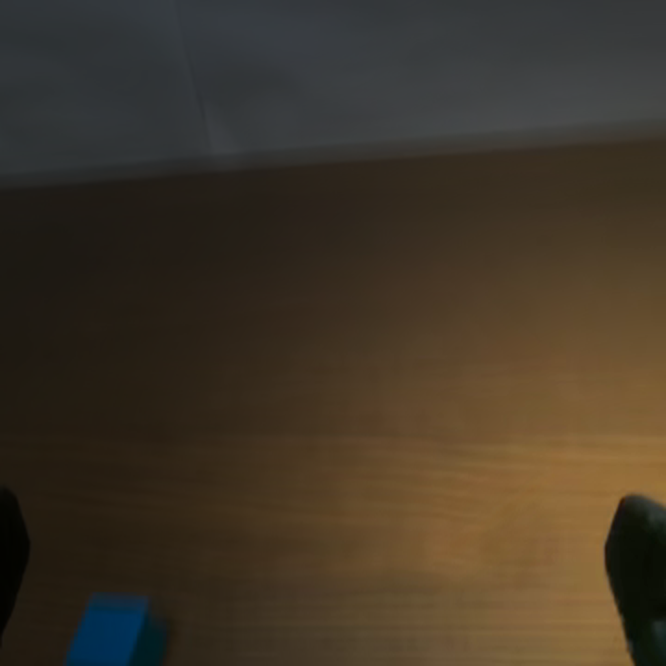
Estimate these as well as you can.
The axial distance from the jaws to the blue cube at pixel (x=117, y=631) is 75 millimeters.
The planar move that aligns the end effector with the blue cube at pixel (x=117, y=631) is 76 millimeters left and 134 millimeters down.
